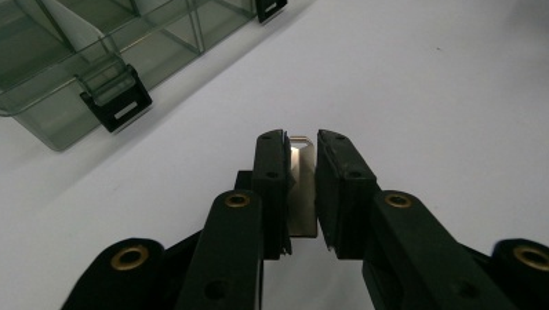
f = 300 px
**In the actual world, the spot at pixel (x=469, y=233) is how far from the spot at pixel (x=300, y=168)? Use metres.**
Approximately 0.084 metres.

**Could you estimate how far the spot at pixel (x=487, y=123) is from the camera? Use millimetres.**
The camera is 157 millimetres from the spot at pixel (x=487, y=123).

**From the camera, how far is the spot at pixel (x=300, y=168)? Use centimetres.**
Approximately 9.9 centimetres.

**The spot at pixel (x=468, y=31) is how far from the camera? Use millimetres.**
It's 201 millimetres away.

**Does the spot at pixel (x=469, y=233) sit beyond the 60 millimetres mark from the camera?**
Yes

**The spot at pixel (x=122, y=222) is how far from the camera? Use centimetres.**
Approximately 12.9 centimetres.

